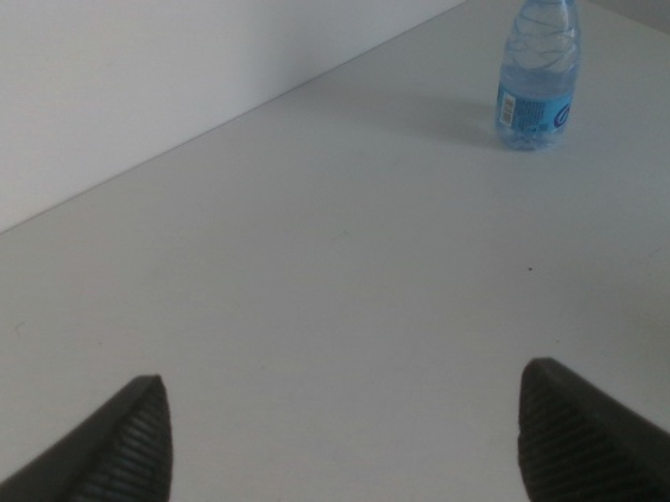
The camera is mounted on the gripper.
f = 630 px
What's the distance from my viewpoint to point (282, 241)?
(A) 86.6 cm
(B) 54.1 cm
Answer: B
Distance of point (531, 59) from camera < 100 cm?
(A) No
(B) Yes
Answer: B
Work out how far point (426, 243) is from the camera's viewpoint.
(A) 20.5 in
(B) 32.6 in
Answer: A
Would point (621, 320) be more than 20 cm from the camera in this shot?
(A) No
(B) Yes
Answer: B
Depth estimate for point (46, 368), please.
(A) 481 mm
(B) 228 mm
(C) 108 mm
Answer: A
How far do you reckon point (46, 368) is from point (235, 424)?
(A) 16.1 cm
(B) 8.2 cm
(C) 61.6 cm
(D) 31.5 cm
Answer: A
